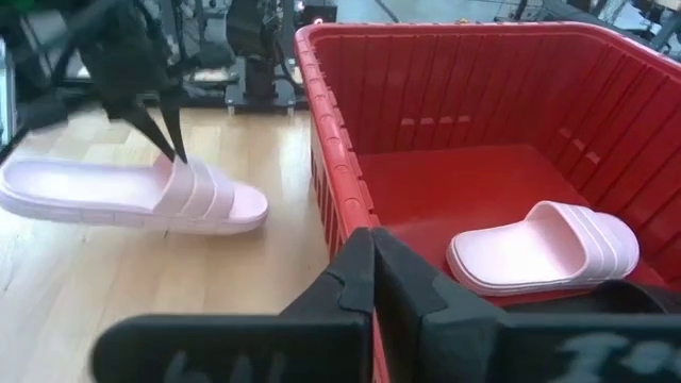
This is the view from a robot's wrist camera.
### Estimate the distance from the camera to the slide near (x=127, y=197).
35.1 cm.

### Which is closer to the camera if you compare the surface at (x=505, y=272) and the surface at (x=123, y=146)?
The surface at (x=505, y=272).

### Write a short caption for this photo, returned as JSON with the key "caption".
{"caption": "A robot gripper holds a pale pink slide sandal beside a red bin with a matching sandal inside."}

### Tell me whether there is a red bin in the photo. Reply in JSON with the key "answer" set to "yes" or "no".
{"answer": "yes"}

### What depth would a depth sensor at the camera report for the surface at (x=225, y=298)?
37.1 cm.

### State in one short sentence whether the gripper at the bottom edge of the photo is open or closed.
The gripper at the bottom edge is closed.

